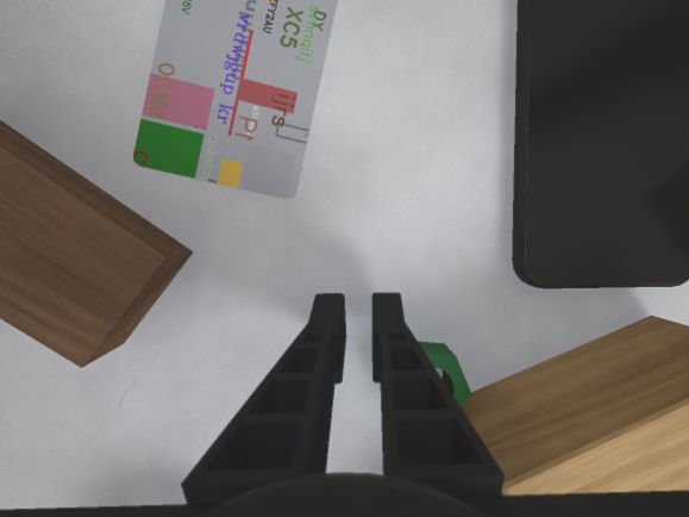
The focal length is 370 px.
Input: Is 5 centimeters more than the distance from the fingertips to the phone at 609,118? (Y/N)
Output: N.
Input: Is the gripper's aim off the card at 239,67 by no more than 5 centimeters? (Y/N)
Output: N.
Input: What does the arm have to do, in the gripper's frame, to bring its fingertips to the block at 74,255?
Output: The fingertips need to go 7.8 centimeters left, 2.9 centimeters up and 1.1 centimeters back.
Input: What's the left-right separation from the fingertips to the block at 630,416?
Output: About 7.6 centimeters right.
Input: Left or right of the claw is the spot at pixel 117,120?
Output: Going by the photo, left.
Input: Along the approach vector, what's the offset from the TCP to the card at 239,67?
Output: Looks like 3.4 centimeters.
